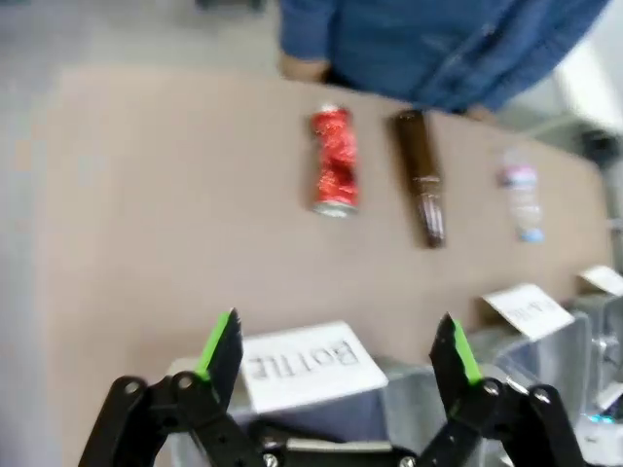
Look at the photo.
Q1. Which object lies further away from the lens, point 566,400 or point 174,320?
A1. point 566,400

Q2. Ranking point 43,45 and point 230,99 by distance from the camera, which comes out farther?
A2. point 43,45

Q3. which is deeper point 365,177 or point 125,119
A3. point 365,177

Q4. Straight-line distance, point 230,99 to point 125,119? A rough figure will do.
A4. 13 cm

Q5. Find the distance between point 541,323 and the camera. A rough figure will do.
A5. 42 cm

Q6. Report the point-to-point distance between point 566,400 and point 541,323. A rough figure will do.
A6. 23 cm

